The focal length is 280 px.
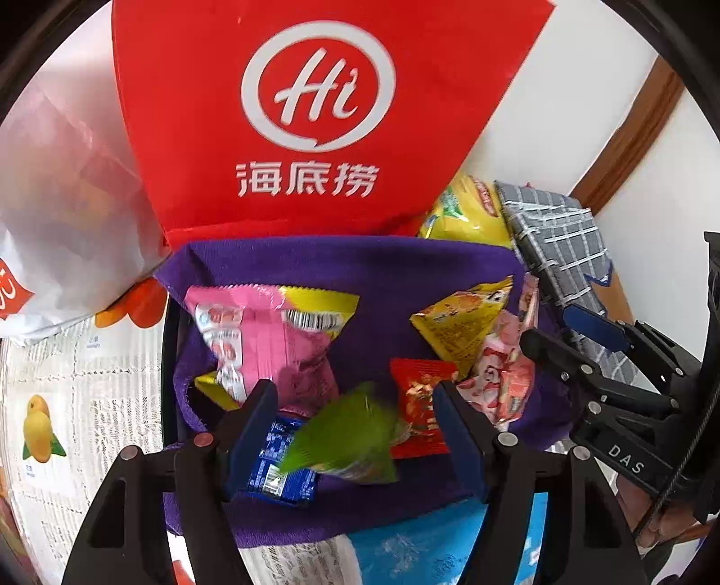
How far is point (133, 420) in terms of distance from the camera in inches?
5.64

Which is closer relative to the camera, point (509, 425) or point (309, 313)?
point (309, 313)

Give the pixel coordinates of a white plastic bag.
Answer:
(59, 203)

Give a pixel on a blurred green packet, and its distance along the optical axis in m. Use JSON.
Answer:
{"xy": [347, 437], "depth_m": 0.123}

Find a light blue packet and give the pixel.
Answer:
[419, 549]

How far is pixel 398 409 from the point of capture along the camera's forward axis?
0.590 feet

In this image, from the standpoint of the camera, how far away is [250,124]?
119mm

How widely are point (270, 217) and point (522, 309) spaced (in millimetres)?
199

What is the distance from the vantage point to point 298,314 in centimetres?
15.4

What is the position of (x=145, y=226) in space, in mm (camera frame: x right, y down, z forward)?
(-174, -72, 173)

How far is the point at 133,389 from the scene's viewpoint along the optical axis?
0.505ft

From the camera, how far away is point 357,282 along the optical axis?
9.19 inches

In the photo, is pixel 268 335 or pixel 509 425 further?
pixel 509 425

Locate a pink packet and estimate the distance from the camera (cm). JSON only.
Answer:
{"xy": [266, 342], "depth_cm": 13.5}

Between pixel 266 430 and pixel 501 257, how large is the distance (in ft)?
0.89

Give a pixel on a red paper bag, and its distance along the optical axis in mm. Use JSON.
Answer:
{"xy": [315, 113], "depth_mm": 122}

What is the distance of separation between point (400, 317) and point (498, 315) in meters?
0.08

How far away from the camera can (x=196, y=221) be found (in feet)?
0.56

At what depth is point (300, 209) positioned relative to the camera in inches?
7.39

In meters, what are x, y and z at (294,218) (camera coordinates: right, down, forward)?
(-0.045, -0.070, 0.194)

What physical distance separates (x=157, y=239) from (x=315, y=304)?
0.17m

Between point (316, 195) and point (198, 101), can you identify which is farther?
point (316, 195)
